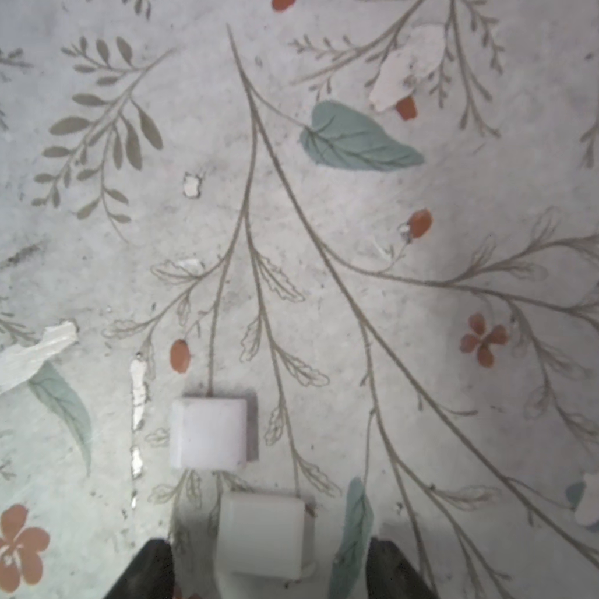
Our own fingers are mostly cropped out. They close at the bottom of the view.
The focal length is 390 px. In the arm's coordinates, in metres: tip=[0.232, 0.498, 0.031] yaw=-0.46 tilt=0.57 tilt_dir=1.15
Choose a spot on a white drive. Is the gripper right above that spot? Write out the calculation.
White drive: pixel (263, 532)
Where the gripper would land: (272, 557)
Gap right in the image ≈ -0.003 m
Gap up in the image ≈ 0.006 m
Image right, in the arm's axes = (cos(yaw), sin(yaw)) = (cos(-0.46), sin(-0.46)) = (0.896, -0.444)
Image up, in the arm's axes = (-sin(yaw), cos(yaw)) = (0.444, 0.896)
Move = gap right · image right + gap up · image up = -0.003 · (0.896, -0.444) + 0.006 · (0.444, 0.896) = (0.000, 0.007) m
Goal = tip + move = (0.232, 0.498) + (0.000, 0.007) = (0.232, 0.505) m
Distance to move = √(0.000² + 0.007²) = 0.007 m
Lined up (within 0.02 m)? 0.007 < 0.02, so yes
